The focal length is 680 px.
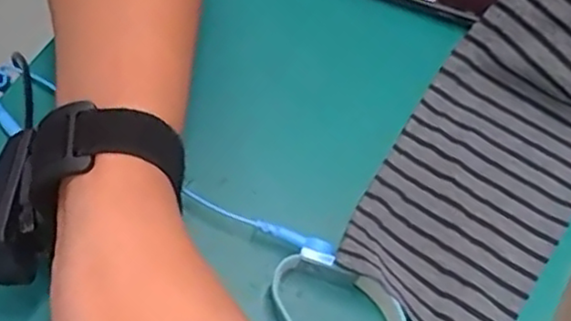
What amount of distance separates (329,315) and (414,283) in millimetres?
45

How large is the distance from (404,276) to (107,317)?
0.174m

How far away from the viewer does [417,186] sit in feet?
1.215

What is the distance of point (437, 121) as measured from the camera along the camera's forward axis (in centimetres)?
39.0

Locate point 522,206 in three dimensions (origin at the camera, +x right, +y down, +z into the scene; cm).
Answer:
(12.2, 2.5, 37.6)

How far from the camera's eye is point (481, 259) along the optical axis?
0.359 meters

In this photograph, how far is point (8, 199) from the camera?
0.889ft

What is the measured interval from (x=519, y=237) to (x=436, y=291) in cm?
5.6

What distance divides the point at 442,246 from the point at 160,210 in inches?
6.60

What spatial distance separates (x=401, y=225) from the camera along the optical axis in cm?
35.9

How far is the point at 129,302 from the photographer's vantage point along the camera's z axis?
0.716 ft

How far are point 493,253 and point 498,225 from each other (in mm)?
16

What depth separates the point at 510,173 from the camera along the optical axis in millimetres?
383

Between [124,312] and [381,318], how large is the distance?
0.516 ft

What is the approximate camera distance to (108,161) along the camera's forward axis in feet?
0.819

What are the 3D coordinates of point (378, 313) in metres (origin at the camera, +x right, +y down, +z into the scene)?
(0.044, 0.075, 0.337)

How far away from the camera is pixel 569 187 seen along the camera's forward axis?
1.261ft

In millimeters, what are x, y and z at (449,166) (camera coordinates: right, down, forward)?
(86, 4, 380)
